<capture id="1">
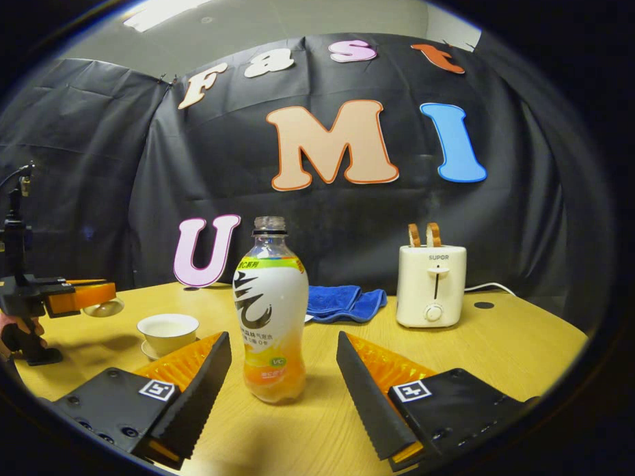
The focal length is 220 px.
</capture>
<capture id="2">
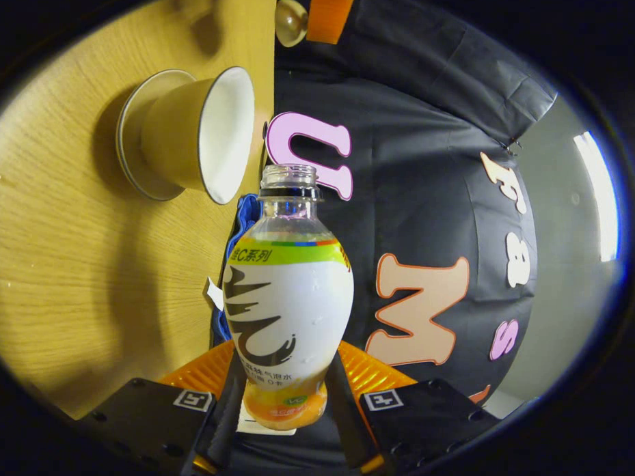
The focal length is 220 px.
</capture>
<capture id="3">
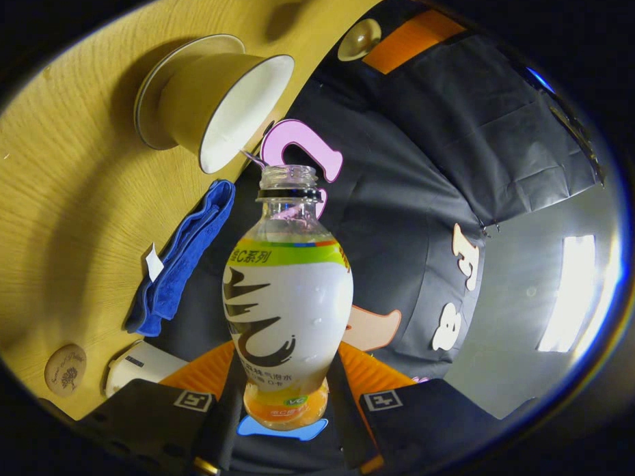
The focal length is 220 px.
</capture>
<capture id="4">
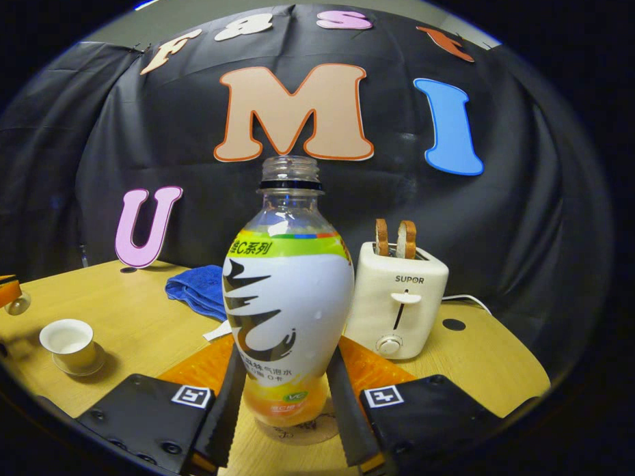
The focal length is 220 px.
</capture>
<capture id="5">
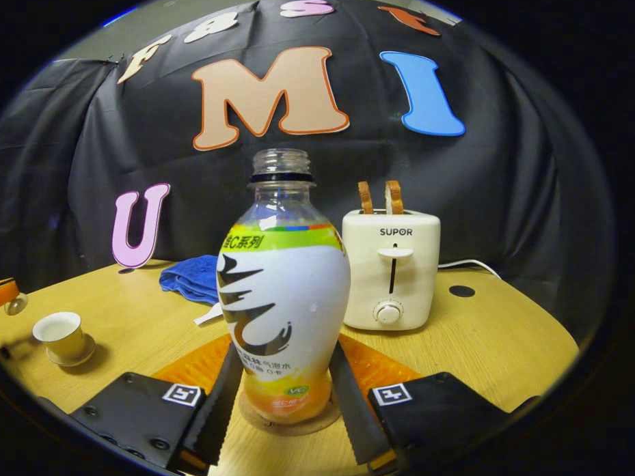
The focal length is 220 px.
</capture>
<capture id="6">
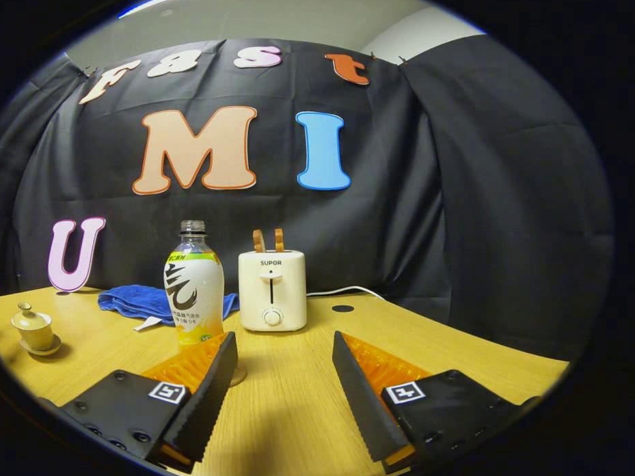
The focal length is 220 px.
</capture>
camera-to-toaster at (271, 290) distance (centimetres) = 37.0
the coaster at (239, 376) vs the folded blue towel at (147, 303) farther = folded blue towel
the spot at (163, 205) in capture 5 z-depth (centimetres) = 56.7
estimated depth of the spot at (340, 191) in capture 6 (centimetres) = 64.3
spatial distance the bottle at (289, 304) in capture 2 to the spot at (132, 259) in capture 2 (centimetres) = 11.6
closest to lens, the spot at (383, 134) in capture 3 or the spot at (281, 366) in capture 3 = spot at (281, 366) in capture 3
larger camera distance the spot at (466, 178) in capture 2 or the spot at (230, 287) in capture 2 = spot at (466, 178) in capture 2
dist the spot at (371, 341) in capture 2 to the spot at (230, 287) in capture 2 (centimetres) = 56.0
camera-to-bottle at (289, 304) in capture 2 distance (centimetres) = 7.8
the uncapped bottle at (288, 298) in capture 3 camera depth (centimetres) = 7.9
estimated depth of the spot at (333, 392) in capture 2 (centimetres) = 8.2
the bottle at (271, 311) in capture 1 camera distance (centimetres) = 15.4
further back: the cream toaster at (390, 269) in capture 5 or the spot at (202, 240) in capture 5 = spot at (202, 240) in capture 5
